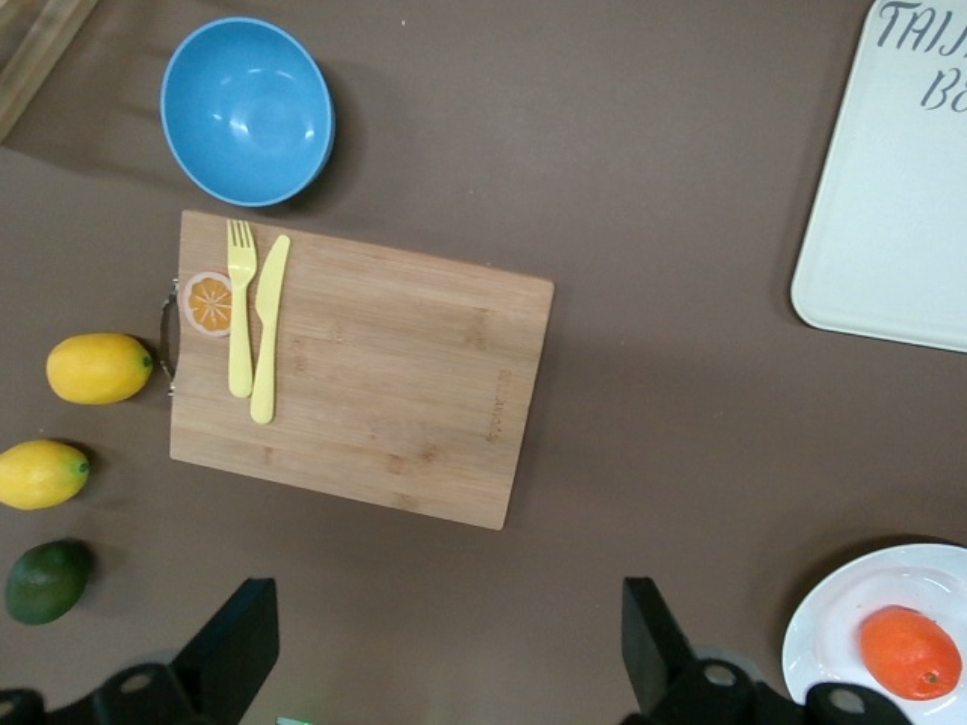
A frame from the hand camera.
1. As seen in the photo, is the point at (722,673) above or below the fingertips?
below
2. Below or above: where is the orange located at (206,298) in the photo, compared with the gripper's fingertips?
above
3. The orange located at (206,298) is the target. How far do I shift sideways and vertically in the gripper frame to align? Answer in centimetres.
left by 24.3 centimeters, up by 9.4 centimeters
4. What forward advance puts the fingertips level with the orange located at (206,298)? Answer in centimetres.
36.7 centimeters
